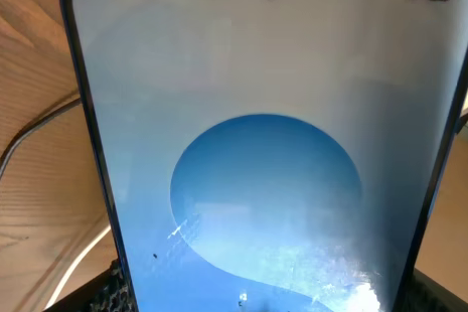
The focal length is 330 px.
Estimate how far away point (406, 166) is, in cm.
7.4
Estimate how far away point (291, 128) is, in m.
0.072
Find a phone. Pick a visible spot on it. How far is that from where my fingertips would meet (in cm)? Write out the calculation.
Where the fingertips would meet: at (263, 285), depth ~ 9.5 cm
Phone: at (274, 95), depth ~ 6.9 cm
Forward = object depth - fingertip depth = 6.9 - 9.5 = -2.6 cm
Right of the fingertips ~ 0.3 cm
Down from the fingertips ~ -5.0 cm
Distance = sqrt(forward**2 + right**2 + down**2) = sqrt((-2.6)**2 + 0.3**2 + (-5.0)**2) = 5.6 cm
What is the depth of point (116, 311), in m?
0.083
